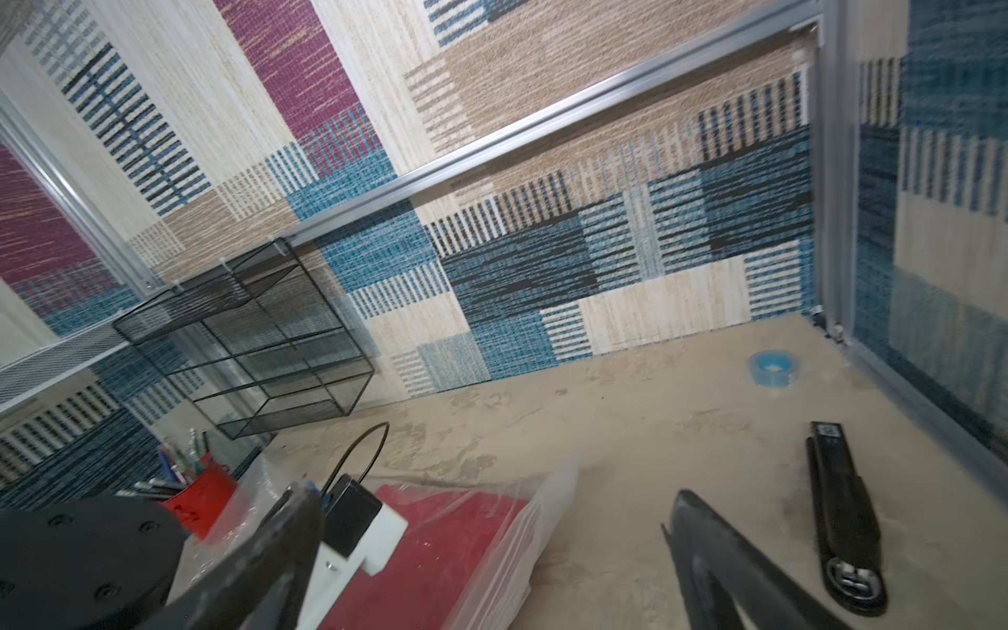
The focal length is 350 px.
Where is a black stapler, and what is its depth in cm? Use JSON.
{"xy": [844, 518], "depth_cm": 27.1}
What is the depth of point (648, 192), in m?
0.534
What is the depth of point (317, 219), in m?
0.598
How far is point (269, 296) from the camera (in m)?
0.741
